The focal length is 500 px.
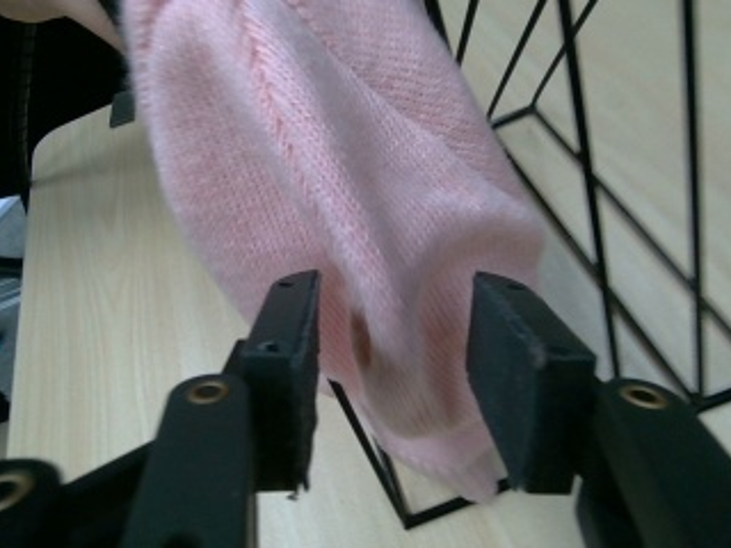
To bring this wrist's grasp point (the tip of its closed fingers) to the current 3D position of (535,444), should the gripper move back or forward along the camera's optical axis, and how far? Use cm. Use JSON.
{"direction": "back", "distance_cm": 3.9}

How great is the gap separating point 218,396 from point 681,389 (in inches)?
8.23

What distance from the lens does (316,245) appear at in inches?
4.64

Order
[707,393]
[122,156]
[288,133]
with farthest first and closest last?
[122,156], [707,393], [288,133]

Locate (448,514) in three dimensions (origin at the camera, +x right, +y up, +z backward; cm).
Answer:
(3.3, -9.7, -20.1)

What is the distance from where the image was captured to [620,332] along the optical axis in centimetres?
22.6

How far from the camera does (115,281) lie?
309mm

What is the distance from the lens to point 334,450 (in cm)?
22.4

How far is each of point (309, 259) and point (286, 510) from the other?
14.2 centimetres

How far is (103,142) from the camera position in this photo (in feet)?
1.285

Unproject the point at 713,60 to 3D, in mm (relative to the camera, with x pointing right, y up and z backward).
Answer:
(205, 126, -299)

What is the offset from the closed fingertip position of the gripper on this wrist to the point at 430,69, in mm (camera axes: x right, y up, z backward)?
(13, 61, -20)

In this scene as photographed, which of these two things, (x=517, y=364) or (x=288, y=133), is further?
(x=288, y=133)

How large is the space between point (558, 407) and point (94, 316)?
29.7 centimetres

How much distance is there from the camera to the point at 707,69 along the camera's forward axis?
0.974 feet

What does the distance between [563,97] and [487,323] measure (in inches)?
10.47

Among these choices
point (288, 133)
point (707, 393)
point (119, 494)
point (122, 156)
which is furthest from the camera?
point (122, 156)

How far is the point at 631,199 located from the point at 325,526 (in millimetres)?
217

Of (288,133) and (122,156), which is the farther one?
(122,156)

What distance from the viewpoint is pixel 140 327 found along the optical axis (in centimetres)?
28.4

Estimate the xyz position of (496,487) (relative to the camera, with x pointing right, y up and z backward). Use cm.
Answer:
(5.2, -8.5, -20.0)

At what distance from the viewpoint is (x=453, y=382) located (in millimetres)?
134

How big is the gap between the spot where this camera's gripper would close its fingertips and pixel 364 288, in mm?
13

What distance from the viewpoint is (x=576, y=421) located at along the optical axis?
0.239 feet

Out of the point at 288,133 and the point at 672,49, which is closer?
the point at 288,133

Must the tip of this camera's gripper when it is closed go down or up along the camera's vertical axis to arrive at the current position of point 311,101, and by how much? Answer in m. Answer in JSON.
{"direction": "up", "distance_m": 0.048}

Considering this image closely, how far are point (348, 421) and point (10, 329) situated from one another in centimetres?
133.4
